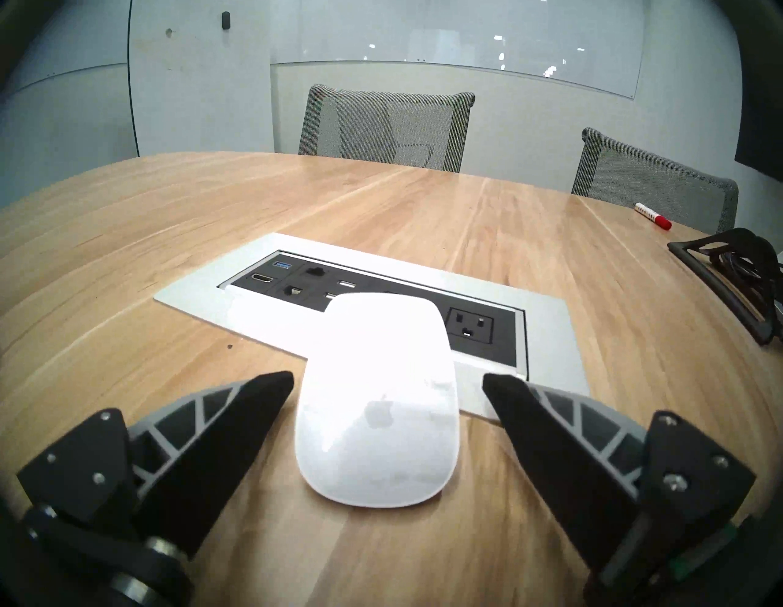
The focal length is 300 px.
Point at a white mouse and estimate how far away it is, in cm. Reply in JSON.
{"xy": [376, 435], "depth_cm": 9.4}
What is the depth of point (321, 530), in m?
0.080
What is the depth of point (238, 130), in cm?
211.7
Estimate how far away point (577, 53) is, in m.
1.552
